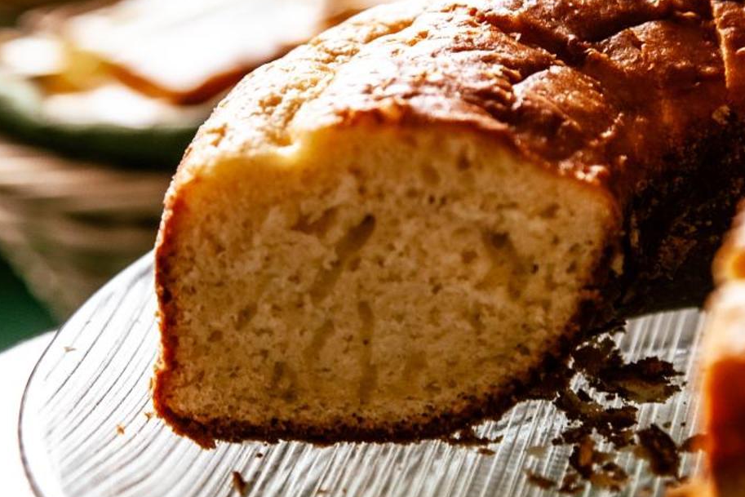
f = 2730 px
[INFO] depth at the exposed cake interior @ (369, 281) (cm): 51
[INFO] the surface at (689, 252) distance to camera (cm): 54
[INFO] the surface at (410, 312) range from camera (cm): 51
[INFO] estimated depth of the surface at (669, 481) (cm): 49
[INFO] depth of the surface at (676, 485) (cm): 49
